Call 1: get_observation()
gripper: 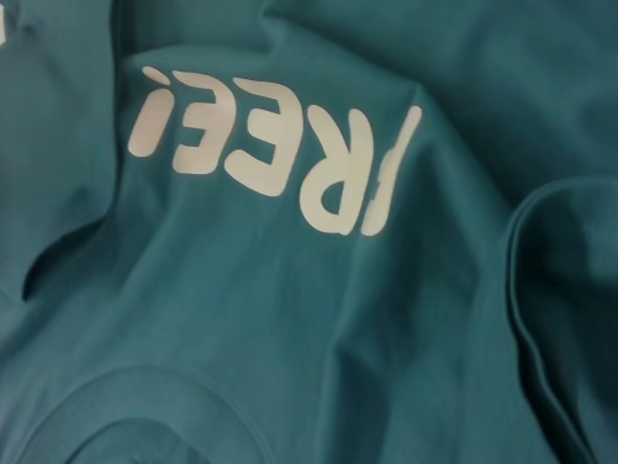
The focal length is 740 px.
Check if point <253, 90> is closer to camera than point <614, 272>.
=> Nope
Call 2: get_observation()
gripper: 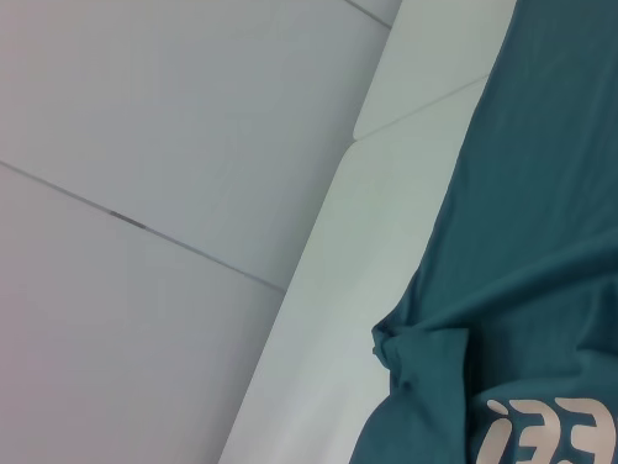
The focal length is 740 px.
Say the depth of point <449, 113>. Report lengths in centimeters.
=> Approx. 72.7 cm
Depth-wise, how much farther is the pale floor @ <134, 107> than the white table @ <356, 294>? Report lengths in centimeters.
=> Approx. 19.1 cm
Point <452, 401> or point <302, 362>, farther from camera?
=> Point <302, 362>
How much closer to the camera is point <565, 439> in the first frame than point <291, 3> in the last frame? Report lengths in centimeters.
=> 80.2 cm
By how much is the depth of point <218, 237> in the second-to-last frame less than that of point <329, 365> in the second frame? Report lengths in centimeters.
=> 39.8 cm
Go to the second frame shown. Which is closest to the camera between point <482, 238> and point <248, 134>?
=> Point <482, 238>
